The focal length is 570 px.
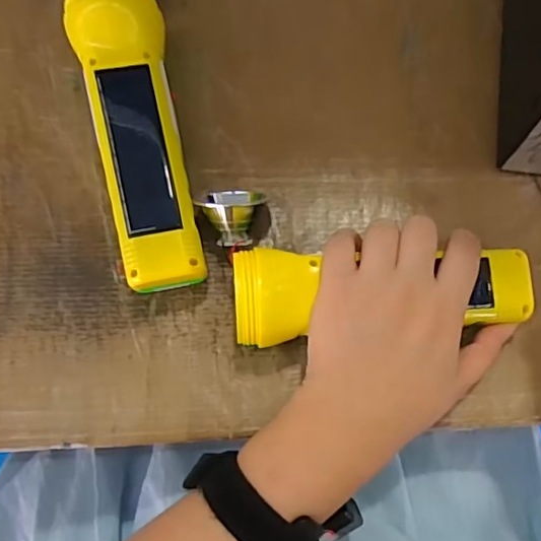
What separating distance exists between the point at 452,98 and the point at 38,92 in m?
0.254

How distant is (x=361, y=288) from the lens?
27.7 centimetres

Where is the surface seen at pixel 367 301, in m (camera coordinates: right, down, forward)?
(0.048, 0.016, 0.274)

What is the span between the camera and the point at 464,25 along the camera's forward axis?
1.229ft

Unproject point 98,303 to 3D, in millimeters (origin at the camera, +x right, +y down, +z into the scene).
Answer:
(-97, 20, 338)

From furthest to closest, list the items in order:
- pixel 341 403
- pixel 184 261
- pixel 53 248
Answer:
1. pixel 53 248
2. pixel 184 261
3. pixel 341 403

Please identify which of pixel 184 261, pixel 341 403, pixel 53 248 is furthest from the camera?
pixel 53 248

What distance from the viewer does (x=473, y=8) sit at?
377 mm

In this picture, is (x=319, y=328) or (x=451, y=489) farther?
(x=451, y=489)

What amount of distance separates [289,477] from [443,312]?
0.110m

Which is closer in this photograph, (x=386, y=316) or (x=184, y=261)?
(x=386, y=316)

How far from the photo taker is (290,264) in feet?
0.963

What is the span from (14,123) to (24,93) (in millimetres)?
19

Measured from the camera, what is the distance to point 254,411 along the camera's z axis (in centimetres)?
31.8

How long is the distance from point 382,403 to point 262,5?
267 mm

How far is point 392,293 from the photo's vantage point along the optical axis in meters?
0.275

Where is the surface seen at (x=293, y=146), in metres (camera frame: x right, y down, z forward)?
(0.016, -0.075, 0.362)

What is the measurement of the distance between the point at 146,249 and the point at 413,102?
0.626 feet

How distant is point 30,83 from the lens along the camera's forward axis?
1.230 ft

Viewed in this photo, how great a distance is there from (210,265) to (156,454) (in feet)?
0.580

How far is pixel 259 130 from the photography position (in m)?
0.365

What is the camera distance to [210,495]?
10.39 inches

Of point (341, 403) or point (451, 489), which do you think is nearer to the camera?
point (341, 403)
